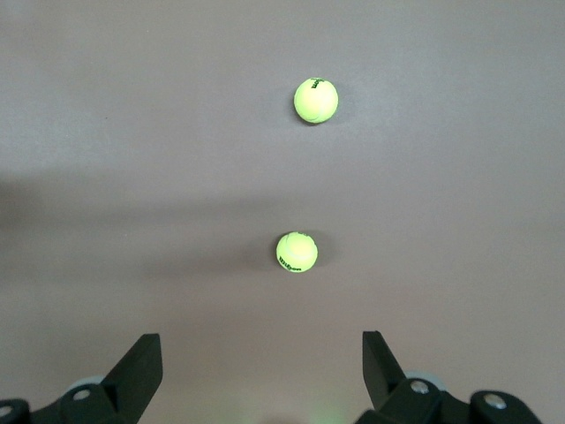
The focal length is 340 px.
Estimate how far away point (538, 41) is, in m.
0.536
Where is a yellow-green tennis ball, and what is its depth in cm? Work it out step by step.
Location: (316, 94)
Edges: (316, 78), (316, 123)
Span in the image = 123 - 78 = 45 px
True span ~ 6.6 cm
Depth = focal length * true span / span in the image = 340 * 6.6 / 45 = 49.9 cm
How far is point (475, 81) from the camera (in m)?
0.551
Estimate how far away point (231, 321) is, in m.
0.644
